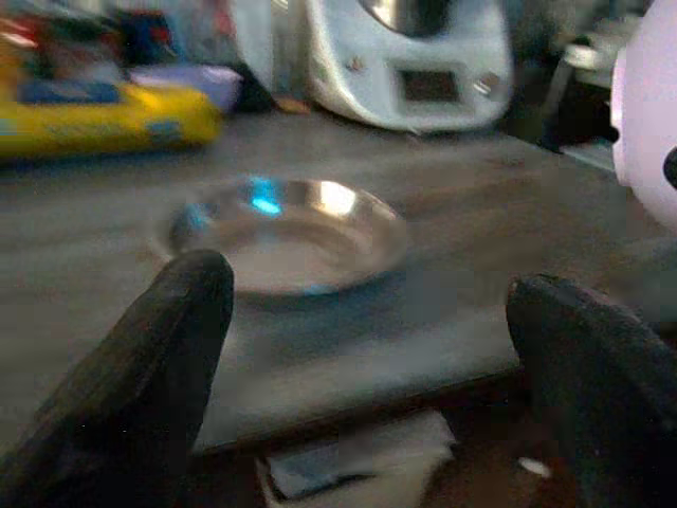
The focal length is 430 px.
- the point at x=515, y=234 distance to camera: 33.1 centimeters
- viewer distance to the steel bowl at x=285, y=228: 30.8 centimeters
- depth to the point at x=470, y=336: 22.9 centimeters
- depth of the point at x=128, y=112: 41.7 centimeters
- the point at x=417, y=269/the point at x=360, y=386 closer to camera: the point at x=360, y=386
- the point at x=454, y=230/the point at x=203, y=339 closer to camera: the point at x=203, y=339
